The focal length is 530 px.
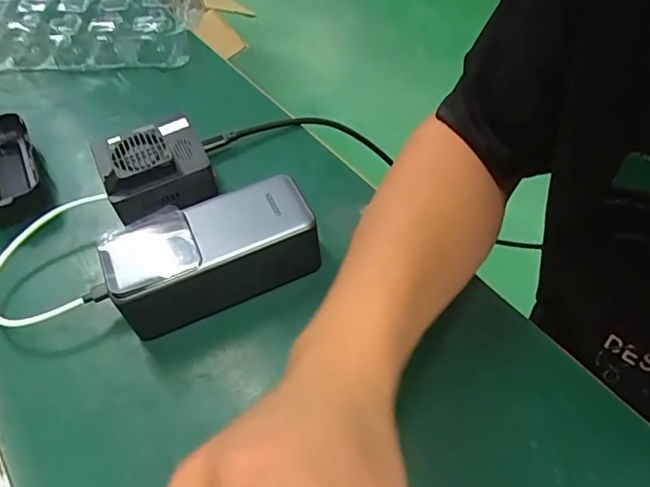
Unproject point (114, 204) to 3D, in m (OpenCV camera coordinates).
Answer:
(-0.149, -0.028, 0.376)

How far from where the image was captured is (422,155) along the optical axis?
339mm

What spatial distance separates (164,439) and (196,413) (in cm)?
2.2

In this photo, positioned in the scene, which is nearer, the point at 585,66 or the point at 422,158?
the point at 585,66

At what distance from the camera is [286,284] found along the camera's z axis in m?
0.358

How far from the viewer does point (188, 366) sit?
330 mm

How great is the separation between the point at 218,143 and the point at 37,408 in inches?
9.05

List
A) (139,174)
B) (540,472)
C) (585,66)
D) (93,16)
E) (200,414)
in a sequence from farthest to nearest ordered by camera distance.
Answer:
(93,16) → (139,174) → (200,414) → (540,472) → (585,66)

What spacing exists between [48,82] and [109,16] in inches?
3.43

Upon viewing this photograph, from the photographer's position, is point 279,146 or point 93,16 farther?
point 93,16

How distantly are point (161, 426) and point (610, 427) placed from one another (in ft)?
0.843

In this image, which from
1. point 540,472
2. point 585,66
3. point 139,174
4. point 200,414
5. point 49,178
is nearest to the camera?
point 585,66

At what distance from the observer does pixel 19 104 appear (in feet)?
1.571

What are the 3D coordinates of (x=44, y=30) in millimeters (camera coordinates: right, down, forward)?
(-267, -203, 507)

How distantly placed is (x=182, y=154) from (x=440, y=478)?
0.282m

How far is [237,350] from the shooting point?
1.104 feet

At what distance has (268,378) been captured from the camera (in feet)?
1.091

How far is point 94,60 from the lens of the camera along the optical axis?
0.512 metres

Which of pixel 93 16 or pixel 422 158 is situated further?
pixel 93 16

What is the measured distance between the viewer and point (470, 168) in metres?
0.315

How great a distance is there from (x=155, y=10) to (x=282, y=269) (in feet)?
1.081

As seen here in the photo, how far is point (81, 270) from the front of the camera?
0.385 m

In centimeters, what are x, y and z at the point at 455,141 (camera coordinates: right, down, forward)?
(8.2, -6.4, 32.9)
